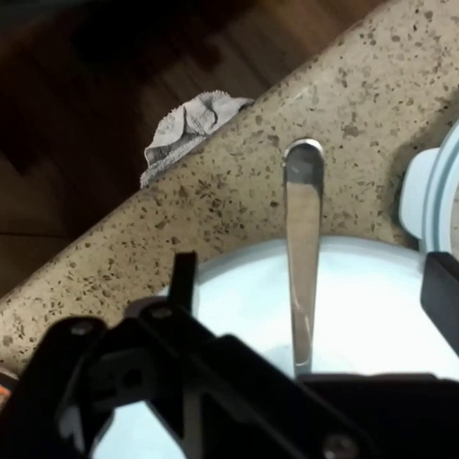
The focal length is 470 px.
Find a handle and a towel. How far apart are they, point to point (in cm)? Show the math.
Handle: at (419, 171), depth ≈ 23.6 cm
Towel: at (192, 122), depth ≈ 33.8 cm
Difference across the image ≈ 13.2 cm
Depth difference = 33.8 - 23.6 = 10.2 cm
Distance = √(difference across the image² + depth difference²) = √(13.2² + 10.2²) = 16.7 cm
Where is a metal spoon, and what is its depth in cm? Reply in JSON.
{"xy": [303, 310], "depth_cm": 16.7}
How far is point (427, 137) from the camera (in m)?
0.249
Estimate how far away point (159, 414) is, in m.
0.116
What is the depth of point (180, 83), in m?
1.128
